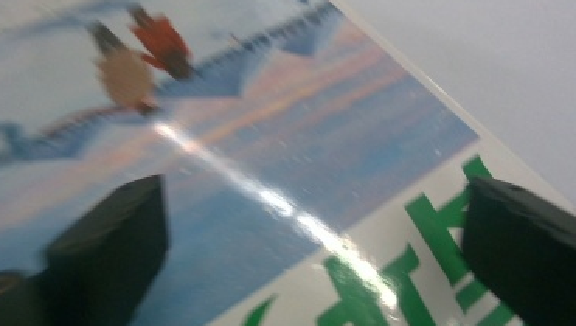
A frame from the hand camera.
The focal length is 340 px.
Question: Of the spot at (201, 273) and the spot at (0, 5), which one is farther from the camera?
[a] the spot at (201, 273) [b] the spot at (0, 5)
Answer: [b] the spot at (0, 5)

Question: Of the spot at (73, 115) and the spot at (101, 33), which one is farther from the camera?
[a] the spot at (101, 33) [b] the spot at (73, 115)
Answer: [a] the spot at (101, 33)

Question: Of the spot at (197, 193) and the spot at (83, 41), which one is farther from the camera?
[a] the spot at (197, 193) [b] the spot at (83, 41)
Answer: [b] the spot at (83, 41)

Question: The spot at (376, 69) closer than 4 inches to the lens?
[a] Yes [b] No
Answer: [b] No

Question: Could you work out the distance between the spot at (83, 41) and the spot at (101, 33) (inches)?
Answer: 0.3 inches

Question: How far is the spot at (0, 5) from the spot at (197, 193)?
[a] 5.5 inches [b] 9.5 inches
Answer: [a] 5.5 inches

